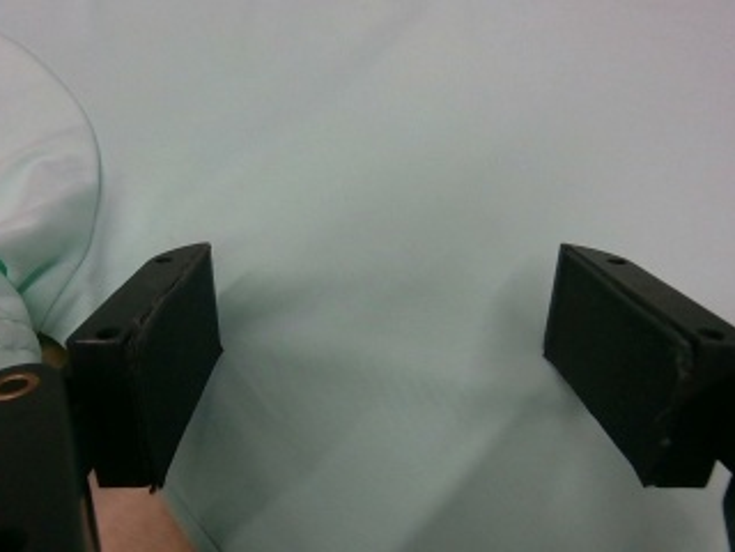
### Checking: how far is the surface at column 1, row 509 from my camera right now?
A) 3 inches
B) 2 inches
B

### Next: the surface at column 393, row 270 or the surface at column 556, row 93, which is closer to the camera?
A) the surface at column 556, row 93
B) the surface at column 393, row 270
B

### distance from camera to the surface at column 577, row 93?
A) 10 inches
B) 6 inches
B

